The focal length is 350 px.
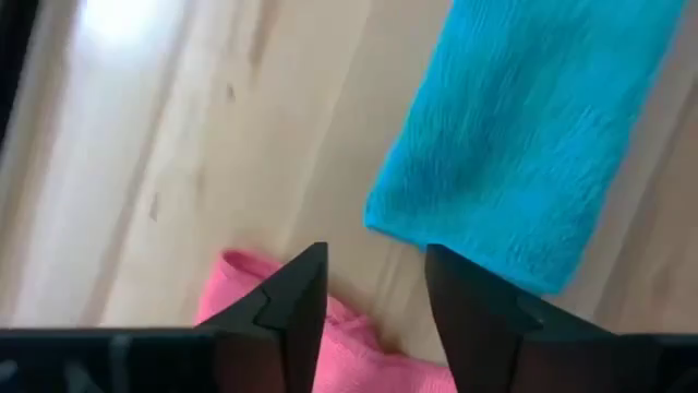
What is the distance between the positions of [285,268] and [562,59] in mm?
135

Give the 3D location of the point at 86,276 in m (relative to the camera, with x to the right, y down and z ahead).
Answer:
(-0.147, 0.043, 0.193)

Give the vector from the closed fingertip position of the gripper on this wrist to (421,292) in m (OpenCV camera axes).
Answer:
(0.021, 0.022, 0.047)

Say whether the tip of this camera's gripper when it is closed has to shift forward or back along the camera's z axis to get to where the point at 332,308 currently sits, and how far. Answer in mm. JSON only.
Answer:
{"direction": "forward", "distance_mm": 43}

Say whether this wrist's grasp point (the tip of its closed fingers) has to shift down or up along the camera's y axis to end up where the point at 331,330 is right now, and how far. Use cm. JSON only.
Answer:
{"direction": "down", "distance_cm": 3.5}

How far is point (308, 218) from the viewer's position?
0.546ft

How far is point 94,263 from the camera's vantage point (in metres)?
0.192

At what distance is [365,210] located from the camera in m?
0.160

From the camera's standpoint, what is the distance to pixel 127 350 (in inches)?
1.32

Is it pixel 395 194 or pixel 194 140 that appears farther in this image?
pixel 194 140

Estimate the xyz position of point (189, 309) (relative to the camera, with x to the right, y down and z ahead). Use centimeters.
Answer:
(-8.4, 5.7, 18.1)

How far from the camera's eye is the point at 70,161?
194 millimetres

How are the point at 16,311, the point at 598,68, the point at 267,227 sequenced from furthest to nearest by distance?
the point at 16,311, the point at 267,227, the point at 598,68

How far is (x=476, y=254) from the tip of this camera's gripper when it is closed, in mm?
55

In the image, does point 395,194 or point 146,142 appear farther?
point 146,142

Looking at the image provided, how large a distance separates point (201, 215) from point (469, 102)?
0.451 feet

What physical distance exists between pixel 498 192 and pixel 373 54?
0.268ft

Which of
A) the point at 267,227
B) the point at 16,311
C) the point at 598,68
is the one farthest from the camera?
the point at 16,311

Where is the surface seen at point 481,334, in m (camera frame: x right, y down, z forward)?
(0.026, 0.027, 0.071)

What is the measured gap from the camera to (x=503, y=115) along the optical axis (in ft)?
0.472

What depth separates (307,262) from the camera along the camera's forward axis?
8.9 cm

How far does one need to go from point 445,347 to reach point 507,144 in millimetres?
91

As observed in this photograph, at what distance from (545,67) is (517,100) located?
17 mm

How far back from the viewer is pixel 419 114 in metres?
0.150

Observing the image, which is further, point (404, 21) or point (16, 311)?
point (16, 311)

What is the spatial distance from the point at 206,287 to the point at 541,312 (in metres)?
0.147

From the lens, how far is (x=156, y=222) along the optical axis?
18.3cm
